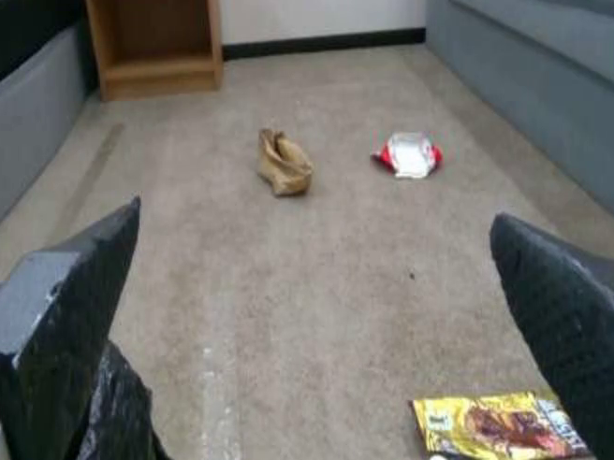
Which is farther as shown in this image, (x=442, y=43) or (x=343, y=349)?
(x=442, y=43)

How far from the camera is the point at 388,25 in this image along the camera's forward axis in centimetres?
186.6

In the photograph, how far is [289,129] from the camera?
1.272 meters

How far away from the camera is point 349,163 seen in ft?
3.612

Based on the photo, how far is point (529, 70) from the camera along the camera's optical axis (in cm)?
111.1

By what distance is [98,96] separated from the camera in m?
1.536

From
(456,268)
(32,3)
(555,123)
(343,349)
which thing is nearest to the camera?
(343,349)

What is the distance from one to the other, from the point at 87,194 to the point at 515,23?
42.19 inches

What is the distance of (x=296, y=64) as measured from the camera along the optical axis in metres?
1.744

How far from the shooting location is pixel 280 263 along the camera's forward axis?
2.666 feet

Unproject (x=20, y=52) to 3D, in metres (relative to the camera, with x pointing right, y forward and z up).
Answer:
(-0.735, 1.116, 0.341)

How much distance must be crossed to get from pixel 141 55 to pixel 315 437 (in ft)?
4.724

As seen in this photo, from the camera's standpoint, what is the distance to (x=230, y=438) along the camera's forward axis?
54.9 centimetres

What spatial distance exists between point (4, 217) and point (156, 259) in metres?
0.403

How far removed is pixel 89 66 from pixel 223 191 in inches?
34.68

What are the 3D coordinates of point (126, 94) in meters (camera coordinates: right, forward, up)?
(-0.616, 1.517, 0.347)

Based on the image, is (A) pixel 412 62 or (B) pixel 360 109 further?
(A) pixel 412 62

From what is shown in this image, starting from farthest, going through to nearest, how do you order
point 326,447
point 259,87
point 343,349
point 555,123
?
point 259,87 > point 555,123 > point 343,349 > point 326,447

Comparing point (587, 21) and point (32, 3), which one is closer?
point (587, 21)

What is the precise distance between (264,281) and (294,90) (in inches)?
33.74

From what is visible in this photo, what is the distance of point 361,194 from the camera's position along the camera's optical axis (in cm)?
99.1

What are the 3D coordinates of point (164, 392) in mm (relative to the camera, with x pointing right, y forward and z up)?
(-192, 602, -164)

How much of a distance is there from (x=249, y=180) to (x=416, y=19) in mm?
1147
